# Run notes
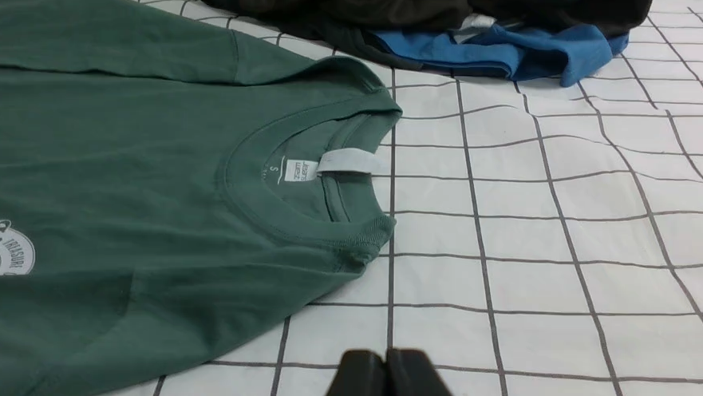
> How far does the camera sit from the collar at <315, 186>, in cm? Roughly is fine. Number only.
43
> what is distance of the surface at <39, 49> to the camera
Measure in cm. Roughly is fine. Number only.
59
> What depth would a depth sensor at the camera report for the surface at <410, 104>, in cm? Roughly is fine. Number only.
52
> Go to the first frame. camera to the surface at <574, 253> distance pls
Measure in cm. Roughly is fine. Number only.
38
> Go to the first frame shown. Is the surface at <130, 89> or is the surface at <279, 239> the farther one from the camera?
surface at <130, 89>
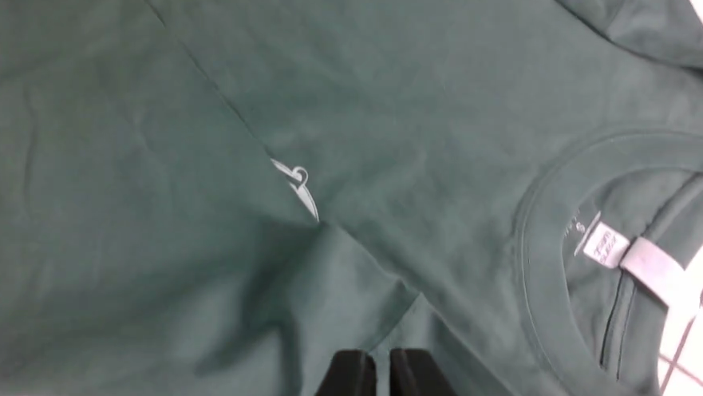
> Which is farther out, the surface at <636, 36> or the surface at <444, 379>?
surface at <636, 36>
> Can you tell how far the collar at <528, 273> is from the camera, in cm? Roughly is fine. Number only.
37
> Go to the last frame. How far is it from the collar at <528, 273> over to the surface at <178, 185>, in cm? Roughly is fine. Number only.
18
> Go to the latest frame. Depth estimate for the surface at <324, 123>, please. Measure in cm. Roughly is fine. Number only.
38
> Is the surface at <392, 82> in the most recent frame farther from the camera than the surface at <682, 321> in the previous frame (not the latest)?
yes
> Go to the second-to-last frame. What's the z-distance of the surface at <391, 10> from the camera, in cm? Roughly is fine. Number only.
58
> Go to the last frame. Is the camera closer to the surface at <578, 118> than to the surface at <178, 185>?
no
